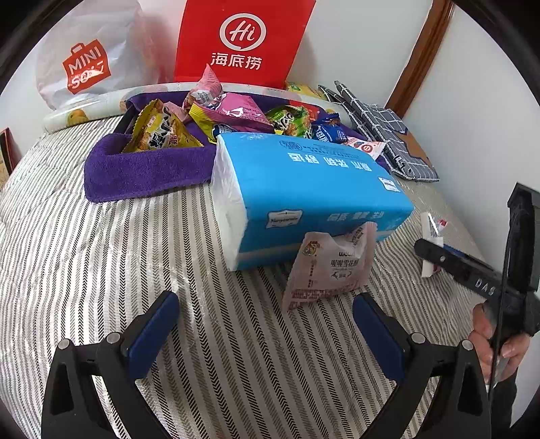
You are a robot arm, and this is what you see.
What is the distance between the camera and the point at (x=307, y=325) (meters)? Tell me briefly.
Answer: From where the picture was taken, the point at (x=307, y=325) is about 0.121 meters away.
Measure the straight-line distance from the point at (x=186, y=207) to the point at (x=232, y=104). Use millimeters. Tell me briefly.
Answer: The straight-line distance between the point at (x=186, y=207) and the point at (x=232, y=104) is 112 millimeters.
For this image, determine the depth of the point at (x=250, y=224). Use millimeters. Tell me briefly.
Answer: From the viewpoint of this photo, the point at (x=250, y=224) is 94 millimeters away.
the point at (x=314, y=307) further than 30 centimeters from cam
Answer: no
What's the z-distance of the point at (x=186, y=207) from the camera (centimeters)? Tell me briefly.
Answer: Seen from the camera, the point at (x=186, y=207) lies at a depth of 15.6 centimeters.
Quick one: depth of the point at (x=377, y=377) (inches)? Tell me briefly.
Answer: The estimated depth of the point at (x=377, y=377) from the camera is 4.1 inches.
